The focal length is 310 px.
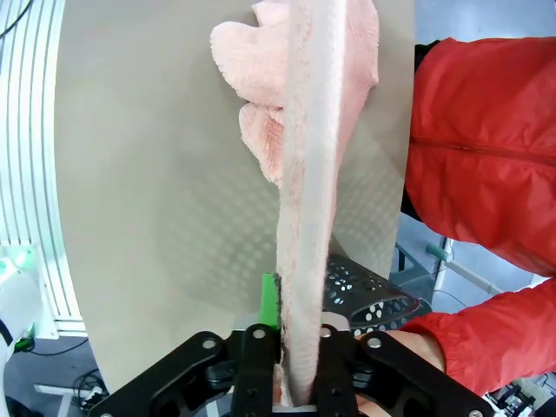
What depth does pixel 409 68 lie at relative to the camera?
49.6 cm

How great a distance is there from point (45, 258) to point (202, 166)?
0.430 m

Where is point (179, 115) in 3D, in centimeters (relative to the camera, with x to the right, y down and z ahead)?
(-14.3, -14.1, 42.1)

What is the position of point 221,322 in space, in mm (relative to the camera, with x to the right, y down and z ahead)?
(-104, 194, 534)

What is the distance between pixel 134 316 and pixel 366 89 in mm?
549

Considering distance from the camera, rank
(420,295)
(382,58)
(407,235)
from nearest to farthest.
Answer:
(382,58) → (420,295) → (407,235)

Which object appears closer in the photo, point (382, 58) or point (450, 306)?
point (382, 58)

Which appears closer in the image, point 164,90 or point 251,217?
point 164,90

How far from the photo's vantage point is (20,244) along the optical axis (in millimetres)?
508

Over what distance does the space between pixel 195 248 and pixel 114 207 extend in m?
0.144

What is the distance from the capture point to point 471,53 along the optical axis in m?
0.413

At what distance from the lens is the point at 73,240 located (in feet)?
1.379

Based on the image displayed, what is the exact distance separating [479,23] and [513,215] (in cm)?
195.0

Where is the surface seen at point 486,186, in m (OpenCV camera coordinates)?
(0.306, -0.041, 0.393)

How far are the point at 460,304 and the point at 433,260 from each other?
0.594 meters

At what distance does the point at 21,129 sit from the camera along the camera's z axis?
454 mm

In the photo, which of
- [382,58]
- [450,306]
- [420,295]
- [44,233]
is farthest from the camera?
[450,306]

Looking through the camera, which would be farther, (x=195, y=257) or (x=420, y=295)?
(x=420, y=295)

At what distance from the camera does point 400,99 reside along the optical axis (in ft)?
1.668

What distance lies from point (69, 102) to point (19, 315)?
0.428 m

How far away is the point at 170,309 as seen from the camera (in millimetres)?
499

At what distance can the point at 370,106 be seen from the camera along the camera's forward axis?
0.497 m

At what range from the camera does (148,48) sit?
0.378m
